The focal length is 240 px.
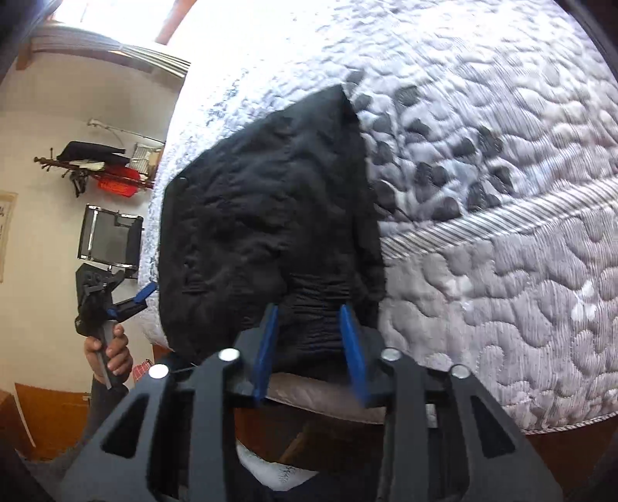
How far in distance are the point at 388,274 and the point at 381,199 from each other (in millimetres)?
50

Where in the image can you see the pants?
(263, 216)

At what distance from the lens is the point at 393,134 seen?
145mm

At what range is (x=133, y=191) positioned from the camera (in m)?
1.847

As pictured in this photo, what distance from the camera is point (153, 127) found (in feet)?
6.802

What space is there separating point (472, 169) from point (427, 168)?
0.030 meters

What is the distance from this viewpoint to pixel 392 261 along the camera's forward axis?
14.4cm

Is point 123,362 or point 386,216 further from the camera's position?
point 123,362

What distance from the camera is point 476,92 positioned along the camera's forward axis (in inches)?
3.93

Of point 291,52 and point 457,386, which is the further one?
point 291,52

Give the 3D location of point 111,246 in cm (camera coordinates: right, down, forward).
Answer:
(-165.0, -6.3, 146.0)

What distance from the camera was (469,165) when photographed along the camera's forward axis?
4.39 inches

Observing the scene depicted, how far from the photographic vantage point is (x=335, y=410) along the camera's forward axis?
15.0 centimetres

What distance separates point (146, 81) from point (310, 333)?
2718 millimetres

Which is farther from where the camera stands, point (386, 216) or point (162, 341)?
point (162, 341)

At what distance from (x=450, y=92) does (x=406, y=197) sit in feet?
0.284

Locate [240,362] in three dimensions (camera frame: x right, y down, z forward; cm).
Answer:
(-2.5, 3.8, 7.6)

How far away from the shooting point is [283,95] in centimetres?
24.6
